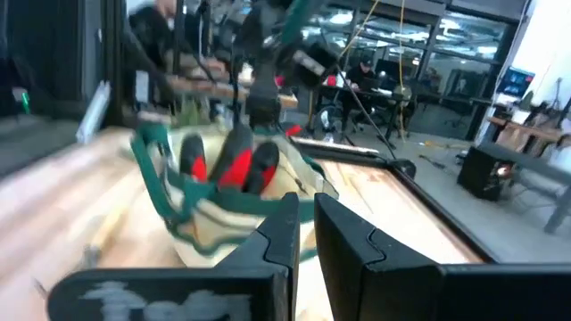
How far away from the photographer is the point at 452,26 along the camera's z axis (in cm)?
430.7

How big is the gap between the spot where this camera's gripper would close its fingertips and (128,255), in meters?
0.304

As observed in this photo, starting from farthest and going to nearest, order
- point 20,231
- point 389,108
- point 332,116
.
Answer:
point 389,108 → point 332,116 → point 20,231

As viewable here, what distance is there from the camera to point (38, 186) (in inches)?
16.66

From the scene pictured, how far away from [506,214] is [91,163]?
3.454 metres

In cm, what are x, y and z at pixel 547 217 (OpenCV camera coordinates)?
(263.1, 58.5, 288.3)

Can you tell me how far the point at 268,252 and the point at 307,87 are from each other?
364 mm

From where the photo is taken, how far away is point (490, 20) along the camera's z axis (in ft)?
14.038

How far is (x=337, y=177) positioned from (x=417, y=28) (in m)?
4.540

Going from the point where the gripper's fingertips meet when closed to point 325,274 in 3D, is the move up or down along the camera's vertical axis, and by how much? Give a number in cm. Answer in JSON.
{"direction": "down", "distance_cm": 1.8}

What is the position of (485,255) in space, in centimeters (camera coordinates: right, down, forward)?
(31.2, 15.0, 44.6)

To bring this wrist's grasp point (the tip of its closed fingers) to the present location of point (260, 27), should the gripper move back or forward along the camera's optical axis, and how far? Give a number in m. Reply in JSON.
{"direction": "forward", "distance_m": 0.215}

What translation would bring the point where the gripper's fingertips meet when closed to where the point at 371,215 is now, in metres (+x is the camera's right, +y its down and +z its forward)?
(0.149, 0.085, 0.421)

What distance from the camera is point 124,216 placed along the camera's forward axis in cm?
39.8

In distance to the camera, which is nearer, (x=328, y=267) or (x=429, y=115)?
(x=328, y=267)

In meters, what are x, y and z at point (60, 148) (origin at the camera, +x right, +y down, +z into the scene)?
(-0.431, -0.020, 0.556)

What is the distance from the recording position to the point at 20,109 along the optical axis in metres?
0.712

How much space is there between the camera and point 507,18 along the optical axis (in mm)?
4254

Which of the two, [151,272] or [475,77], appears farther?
[475,77]

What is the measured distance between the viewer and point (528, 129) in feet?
9.726

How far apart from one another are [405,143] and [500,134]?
1.454 metres

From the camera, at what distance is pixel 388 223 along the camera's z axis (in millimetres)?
512

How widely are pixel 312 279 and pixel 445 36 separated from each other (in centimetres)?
505.9

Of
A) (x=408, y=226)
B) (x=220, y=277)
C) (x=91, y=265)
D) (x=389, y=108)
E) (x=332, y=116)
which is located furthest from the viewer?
(x=389, y=108)

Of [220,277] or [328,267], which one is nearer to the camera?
[220,277]

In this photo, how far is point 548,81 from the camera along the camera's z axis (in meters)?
3.565

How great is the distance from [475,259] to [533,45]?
193.12 inches
